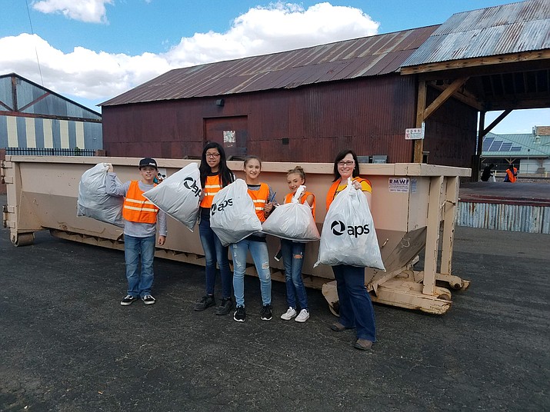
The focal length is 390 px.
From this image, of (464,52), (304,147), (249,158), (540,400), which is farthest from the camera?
(304,147)

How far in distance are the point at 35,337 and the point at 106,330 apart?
1.83 ft

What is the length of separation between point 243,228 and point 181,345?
109cm

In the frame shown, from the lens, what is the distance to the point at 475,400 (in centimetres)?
253

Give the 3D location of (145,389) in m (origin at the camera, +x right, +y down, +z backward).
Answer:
(-0.86, 1.22, -2.60)

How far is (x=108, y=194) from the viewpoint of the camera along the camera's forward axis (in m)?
4.37

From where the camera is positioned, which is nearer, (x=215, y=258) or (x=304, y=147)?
(x=215, y=258)

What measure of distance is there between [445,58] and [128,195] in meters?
8.65

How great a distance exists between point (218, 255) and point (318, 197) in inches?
46.4

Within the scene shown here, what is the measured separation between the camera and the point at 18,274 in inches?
206

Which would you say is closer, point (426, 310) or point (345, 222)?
point (345, 222)

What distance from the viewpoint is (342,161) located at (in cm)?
337

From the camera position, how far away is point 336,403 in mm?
2463

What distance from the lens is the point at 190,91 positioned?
51.5 ft

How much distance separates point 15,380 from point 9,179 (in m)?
5.22

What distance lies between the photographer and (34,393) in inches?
100

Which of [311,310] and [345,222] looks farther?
[311,310]

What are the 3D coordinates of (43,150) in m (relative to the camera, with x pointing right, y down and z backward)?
(-11.78, -2.84, -19.94)

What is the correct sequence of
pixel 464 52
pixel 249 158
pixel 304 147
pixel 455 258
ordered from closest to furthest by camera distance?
pixel 249 158
pixel 455 258
pixel 464 52
pixel 304 147

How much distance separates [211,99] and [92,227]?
30.7 feet

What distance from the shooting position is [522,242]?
7.86 metres

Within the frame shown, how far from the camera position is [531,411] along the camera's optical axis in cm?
242

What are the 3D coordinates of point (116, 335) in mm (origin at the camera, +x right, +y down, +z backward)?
(-1378, 1127, -3406)
